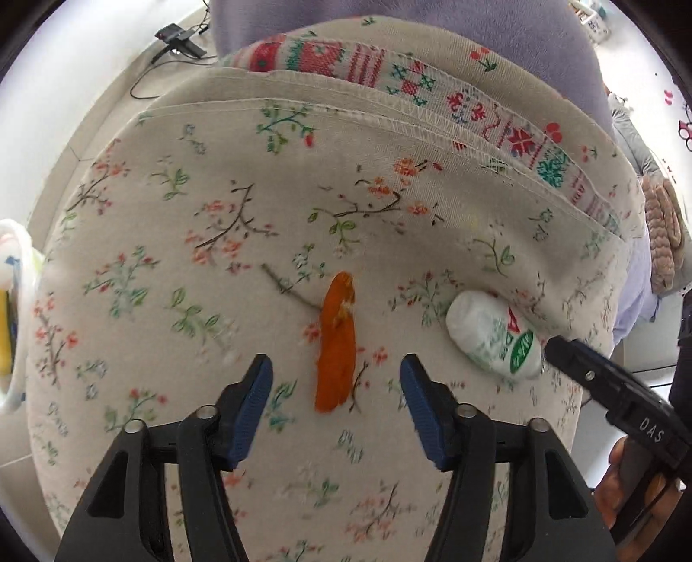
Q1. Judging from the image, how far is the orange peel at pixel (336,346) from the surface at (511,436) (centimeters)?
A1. Straight line: 10.6 cm.

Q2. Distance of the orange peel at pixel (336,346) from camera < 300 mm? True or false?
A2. true

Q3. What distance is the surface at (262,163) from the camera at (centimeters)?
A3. 12.7 cm, roughly.

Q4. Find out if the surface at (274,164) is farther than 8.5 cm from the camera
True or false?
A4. true

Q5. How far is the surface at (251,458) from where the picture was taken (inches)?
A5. It's roughly 5.1 in from the lens.

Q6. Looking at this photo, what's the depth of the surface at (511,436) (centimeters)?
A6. Maybe 6.2 cm.

